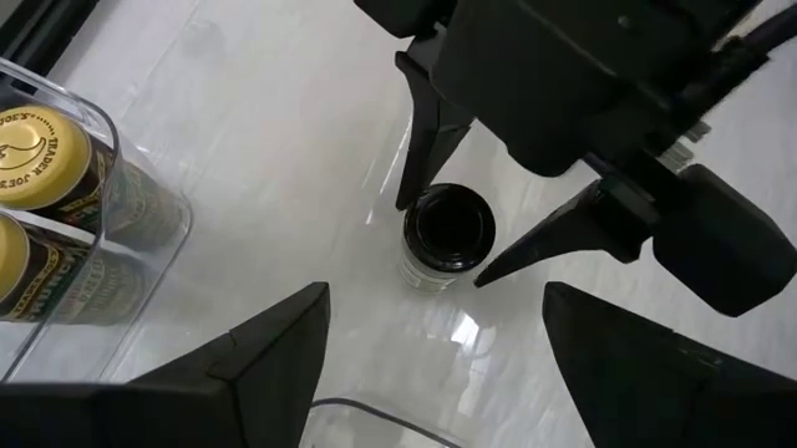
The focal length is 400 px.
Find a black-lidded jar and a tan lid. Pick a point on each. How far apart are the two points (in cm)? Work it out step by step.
Black-lidded jar: at (450, 222), depth ≈ 19.5 cm
Tan lid: at (45, 154), depth ≈ 18.2 cm
Gap across the image ≈ 18.8 cm
Depth gap = 19.5 - 18.2 = 1.3 cm
Total distance = sqrt(gap across the image^2 + depth gap^2) = sqrt(18.8^2 + 1.3^2) = 18.8 cm
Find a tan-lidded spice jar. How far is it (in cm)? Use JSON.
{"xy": [42, 256], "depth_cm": 18.9}
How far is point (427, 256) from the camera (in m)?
0.193
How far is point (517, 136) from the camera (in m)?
0.107
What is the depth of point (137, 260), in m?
0.256
